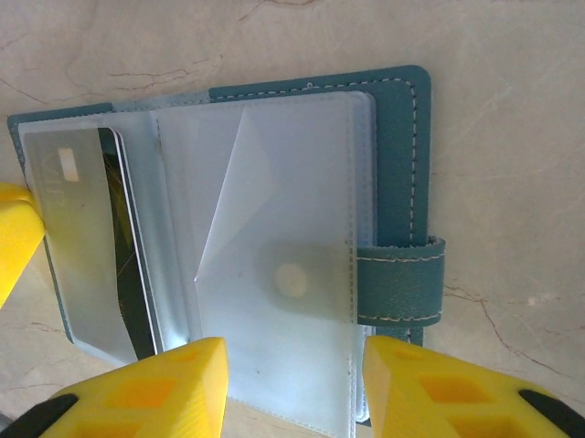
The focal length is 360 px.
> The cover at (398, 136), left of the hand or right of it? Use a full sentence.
Compared with the jaws, the cover at (398, 136) is off to the right.
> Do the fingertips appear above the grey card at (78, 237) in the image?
No.
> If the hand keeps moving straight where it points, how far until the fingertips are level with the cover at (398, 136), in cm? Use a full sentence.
Moving straight along its axis, the tool tip reaches the level of the cover at (398, 136) after 2 cm.
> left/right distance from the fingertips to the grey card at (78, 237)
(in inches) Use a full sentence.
The lateral move that lines the hand up with the grey card at (78, 237) is 3 in left.
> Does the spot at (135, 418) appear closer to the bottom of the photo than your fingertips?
Yes.
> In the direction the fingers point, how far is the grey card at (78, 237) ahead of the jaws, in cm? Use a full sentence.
Ignoring sideways offset, the grey card at (78, 237) is ahead of the fingertips along the approach axis by 5 cm.
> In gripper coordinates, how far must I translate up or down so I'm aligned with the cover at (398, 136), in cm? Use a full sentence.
The up/down offset of the cover at (398, 136) from the tool axis, in the gripper frame, is 5 cm up.
